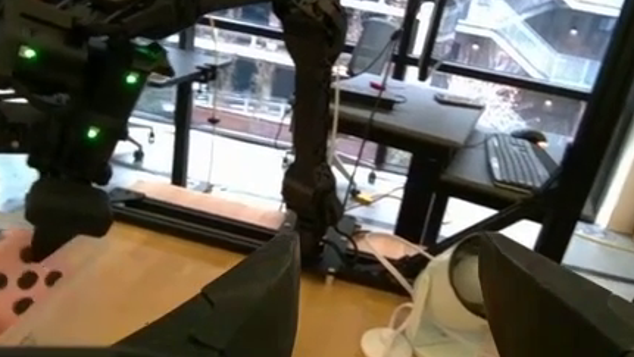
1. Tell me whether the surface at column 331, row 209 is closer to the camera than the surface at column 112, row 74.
No.
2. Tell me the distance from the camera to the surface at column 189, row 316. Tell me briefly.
2.7 inches from the camera.
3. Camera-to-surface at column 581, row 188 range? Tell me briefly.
31.1 inches, roughly.
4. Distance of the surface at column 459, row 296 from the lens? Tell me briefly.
Maybe 28.0 inches.
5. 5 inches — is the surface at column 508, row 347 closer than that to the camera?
Yes.
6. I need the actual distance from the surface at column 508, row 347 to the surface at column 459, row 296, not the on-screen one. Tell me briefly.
Around 26.2 inches.
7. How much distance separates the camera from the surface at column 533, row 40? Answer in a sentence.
I'd estimate 119.3 inches.
